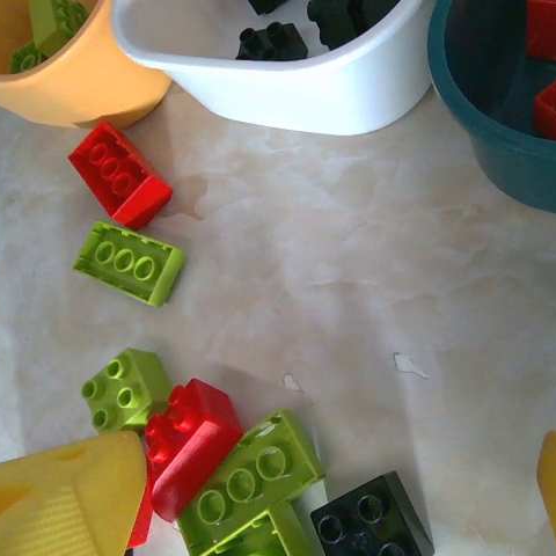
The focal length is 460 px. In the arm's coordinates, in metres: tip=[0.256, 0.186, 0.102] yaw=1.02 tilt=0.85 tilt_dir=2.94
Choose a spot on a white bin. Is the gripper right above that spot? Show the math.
White bin: pixel (351, 89)
Going straight down, the gripper lands at: (428, 448)
Error right in the picture ~ -0.013 m
Error up in the picture ~ 0.136 m
Picture right, in the arm's axes = (cos(yaw), sin(yaw)) = (cos(1.02), sin(1.02)) = (0.523, 0.852)
Picture up, in the arm's axes = (-sin(yaw), cos(yaw)) = (-0.852, 0.523)
Move = error right * picture right + error up * picture up = -0.013 * (0.523, 0.852) + 0.136 * (-0.852, 0.523) = (-0.123, 0.060) m
New position = tip + move = (0.256, 0.186) + (-0.123, 0.060) = (0.133, 0.246) m
Length of the move = sqrt((-0.123)**2 + 0.060**2) = 0.137 m
Lined up (within 0.02 m)? 0.137 >= 0.02, so no
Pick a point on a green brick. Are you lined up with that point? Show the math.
Green brick: pixel (134, 263)
Going straight down, the gripper lands at: (428, 448)
Error right in the picture ~ -0.147 m
Error up in the picture ~ 0.092 m
Picture right, in the arm's axes = (cos(yaw), sin(yaw)) = (cos(1.02), sin(1.02)) = (0.523, 0.852)
Picture up, in the arm's axes = (-sin(yaw), cos(yaw)) = (-0.852, 0.523)
Move = error right * picture right + error up * picture up = -0.147 * (0.523, 0.852) + 0.092 * (-0.852, 0.523) = (-0.155, -0.077) m
New position = tip + move = (0.256, 0.186) + (-0.155, -0.077) = (0.101, 0.109) m
Length of the move = sqrt((-0.155)**2 + (-0.077)**2) = 0.173 m
Lined up (within 0.02 m)? 0.173 >= 0.02, so no
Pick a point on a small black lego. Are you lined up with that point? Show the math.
Small black lego: pixel (278, 43)
Going straight down, the gripper lands at: (428, 448)
Error right in the picture ~ -0.059 m
Error up in the picture ~ 0.197 m
Picture right, in the arm's axes = (cos(yaw), sin(yaw)) = (cos(1.02), sin(1.02)) = (0.523, 0.852)
Picture up, in the arm's axes = (-sin(yaw), cos(yaw)) = (-0.852, 0.523)
Move = error right * picture right + error up * picture up = -0.059 * (0.523, 0.852) + 0.197 * (-0.852, 0.523) = (-0.199, 0.053) m
New position = tip + move = (0.256, 0.186) + (-0.199, 0.053) = (0.057, 0.239) m
Length of the move = sqrt((-0.199)**2 + 0.053**2) = 0.206 m
Lined up (within 0.02 m)? 0.206 >= 0.02, so no
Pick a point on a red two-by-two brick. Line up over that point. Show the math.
Red two-by-two brick: pixel (189, 439)
Going straight down, the gripper lands at: (428, 448)
Error right in the picture ~ -0.086 m
Error up in the picture ~ 0.003 m
Picture right, in the arm's axes = (cos(yaw), sin(yaw)) = (cos(1.02), sin(1.02)) = (0.523, 0.852)
Picture up, in the arm's axes = (-sin(yaw), cos(yaw)) = (-0.852, 0.523)
Move = error right * picture right + error up * picture up = -0.086 * (0.523, 0.852) + 0.003 * (-0.852, 0.523) = (-0.048, -0.072) m
New position = tip + move = (0.256, 0.186) + (-0.048, -0.072) = (0.208, 0.114) m
Length of the move = sqrt((-0.048)**2 + (-0.072)**2) = 0.087 m
Lined up to begin with (within 0.02 m)? 0.087 >= 0.02, so no
